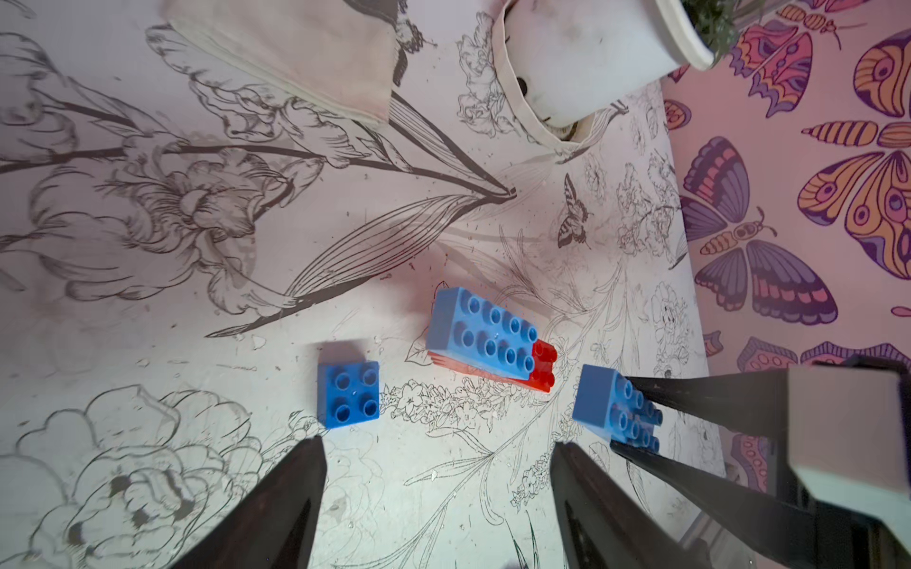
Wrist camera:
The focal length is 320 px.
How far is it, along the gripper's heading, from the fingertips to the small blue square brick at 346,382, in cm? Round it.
7

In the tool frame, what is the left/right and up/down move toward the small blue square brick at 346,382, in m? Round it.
left by 0.05; down by 0.04

